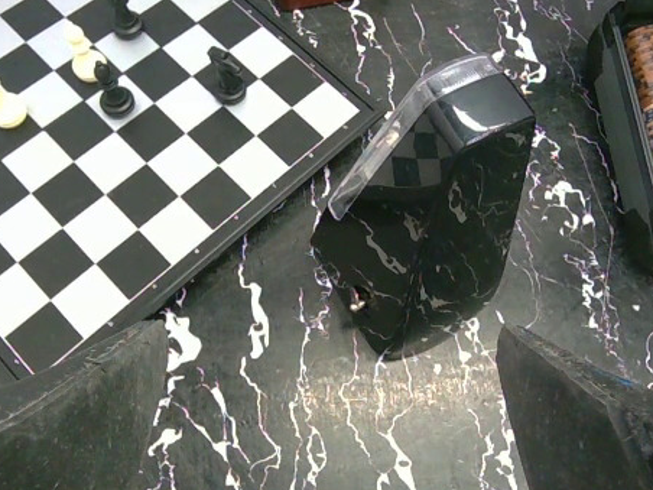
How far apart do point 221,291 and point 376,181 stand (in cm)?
16.3

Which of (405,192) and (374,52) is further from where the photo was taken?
(374,52)

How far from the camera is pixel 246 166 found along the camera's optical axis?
405mm

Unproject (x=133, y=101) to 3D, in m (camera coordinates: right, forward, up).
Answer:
(-0.140, 0.417, 0.103)

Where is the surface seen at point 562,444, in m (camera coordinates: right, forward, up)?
(0.051, 0.119, -0.043)

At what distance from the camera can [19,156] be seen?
15.76 inches

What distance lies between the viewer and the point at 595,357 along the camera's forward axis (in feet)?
1.26

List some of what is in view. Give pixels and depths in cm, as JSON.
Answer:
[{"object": "black wedge", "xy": [434, 229], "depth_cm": 25.5}]

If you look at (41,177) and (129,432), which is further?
(41,177)

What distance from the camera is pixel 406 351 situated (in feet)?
1.24

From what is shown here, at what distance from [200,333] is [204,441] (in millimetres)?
70

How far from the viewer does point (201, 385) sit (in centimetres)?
36.8

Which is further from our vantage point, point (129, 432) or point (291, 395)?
point (291, 395)

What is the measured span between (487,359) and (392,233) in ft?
0.49

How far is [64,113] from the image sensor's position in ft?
1.36

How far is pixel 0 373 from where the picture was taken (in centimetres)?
35.9

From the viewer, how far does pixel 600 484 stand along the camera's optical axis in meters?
0.11

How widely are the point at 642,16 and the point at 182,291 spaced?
1.337 ft
